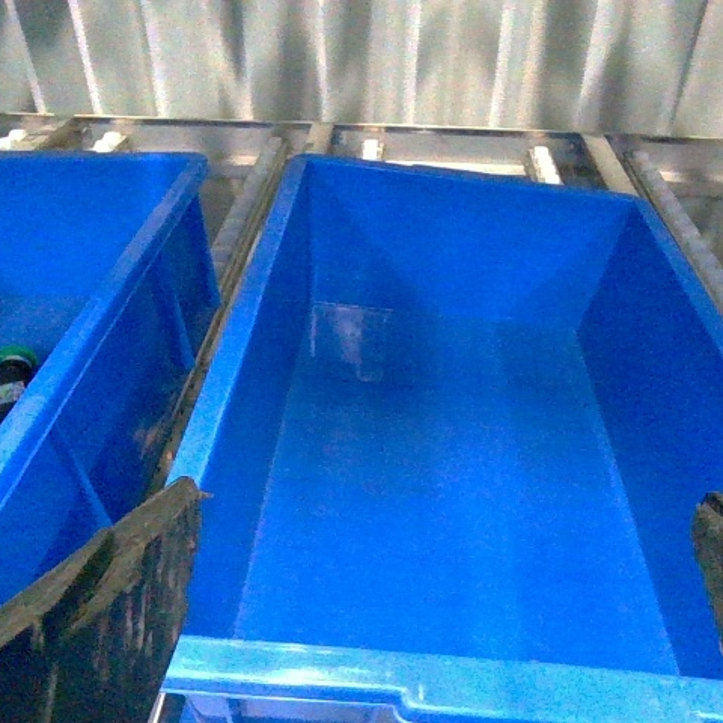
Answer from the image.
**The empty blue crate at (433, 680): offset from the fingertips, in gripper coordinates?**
right by 0.008 metres; down by 0.138 metres; forward by 0.055 metres

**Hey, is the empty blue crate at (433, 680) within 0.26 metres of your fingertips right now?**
yep

